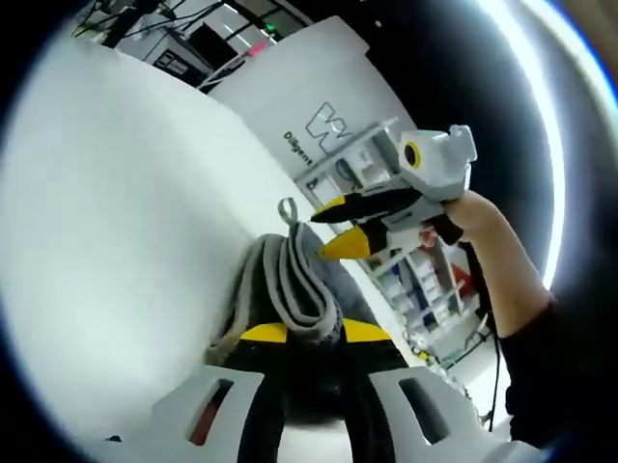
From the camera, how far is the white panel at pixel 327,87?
222.5 centimeters
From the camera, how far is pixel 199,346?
8.9 centimeters
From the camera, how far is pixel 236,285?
15.8 centimeters
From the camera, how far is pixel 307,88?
219.6 centimeters
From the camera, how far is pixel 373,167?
229.8 centimeters
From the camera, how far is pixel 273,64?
193.9 centimeters
